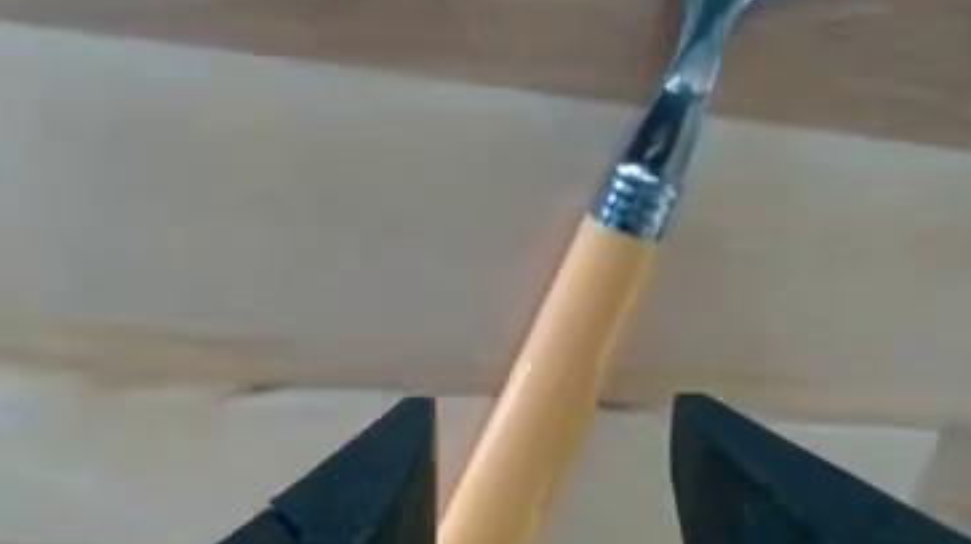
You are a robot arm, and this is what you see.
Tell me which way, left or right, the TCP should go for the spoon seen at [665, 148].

right

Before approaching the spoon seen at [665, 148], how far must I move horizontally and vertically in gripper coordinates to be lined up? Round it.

right: 2 cm, then up: 3 cm

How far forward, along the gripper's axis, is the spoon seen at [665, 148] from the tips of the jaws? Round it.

3 cm

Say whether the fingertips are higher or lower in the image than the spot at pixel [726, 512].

higher

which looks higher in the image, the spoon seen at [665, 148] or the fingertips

the spoon seen at [665, 148]

